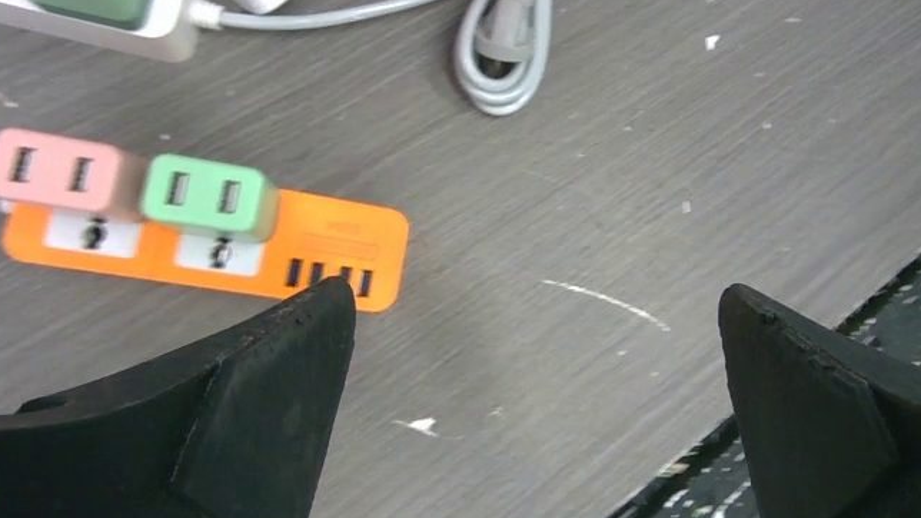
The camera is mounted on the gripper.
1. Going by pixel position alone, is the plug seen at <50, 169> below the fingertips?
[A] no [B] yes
[A] no
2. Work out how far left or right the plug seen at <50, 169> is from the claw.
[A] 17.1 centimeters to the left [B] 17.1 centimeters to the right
[A] 17.1 centimeters to the left
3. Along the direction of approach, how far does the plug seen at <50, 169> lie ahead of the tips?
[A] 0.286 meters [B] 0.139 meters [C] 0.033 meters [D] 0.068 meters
[D] 0.068 meters
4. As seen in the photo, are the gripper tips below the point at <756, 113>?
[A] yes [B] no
[A] yes
